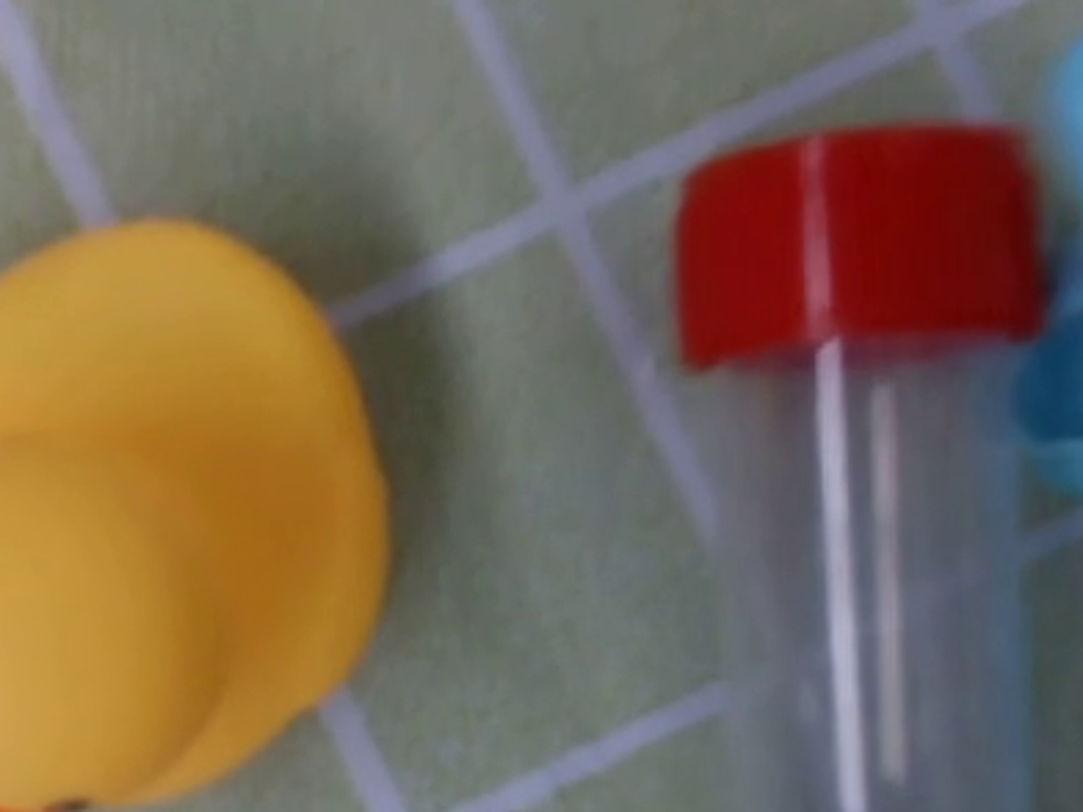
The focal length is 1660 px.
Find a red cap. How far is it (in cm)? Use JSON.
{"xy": [857, 236], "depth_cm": 13.9}
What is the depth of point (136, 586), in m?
0.119
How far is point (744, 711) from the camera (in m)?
0.156
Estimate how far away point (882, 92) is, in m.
0.161
